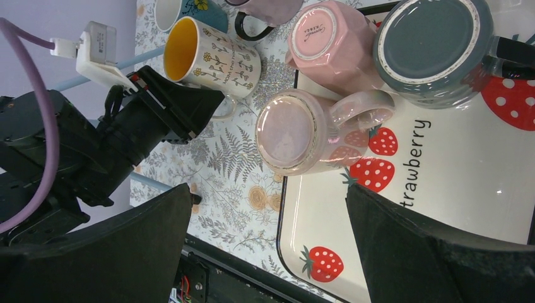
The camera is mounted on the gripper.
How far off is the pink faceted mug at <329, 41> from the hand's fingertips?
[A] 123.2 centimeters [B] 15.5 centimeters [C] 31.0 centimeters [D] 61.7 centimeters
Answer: [B] 15.5 centimeters
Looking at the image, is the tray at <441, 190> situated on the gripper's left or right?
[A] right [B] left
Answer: [A] right
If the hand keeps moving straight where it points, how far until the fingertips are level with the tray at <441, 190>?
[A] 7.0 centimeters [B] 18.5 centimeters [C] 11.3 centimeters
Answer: [A] 7.0 centimeters
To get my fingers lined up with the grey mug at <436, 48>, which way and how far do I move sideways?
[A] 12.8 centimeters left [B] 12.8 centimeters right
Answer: [B] 12.8 centimeters right
